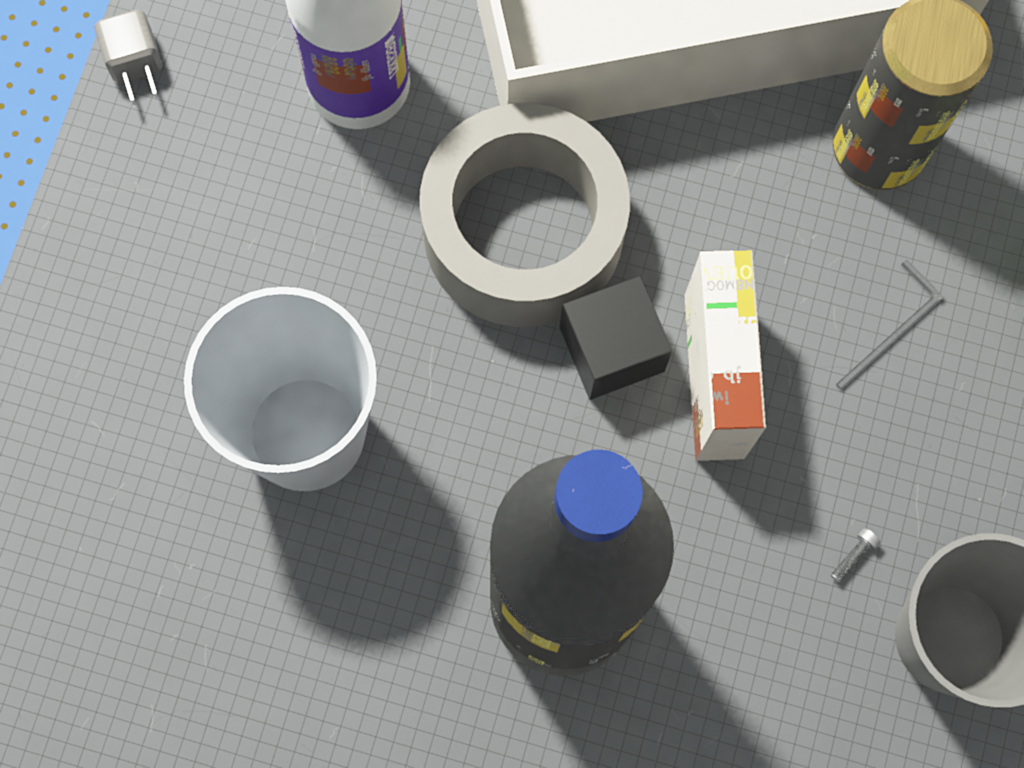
Operator: At what distance from the camera does the point at (844, 565) appear?
Robot: 88.7 centimeters
Operator: How far does the can at (911, 91) lie from the point of view of this shot?
Robot: 82.5 centimeters
Operator: Find the depth of the point at (28, 377).
Robot: 91.5 centimeters
Operator: What distance separates the cup at (968, 621) from the camera?
Robot: 88.4 centimeters
Operator: What's the range from the camera to the hex key at (900, 329)?
Robot: 92.3 centimeters
Operator: How far is the point at (223, 426) away from the cube at (615, 337)?
Robot: 20.3 centimeters
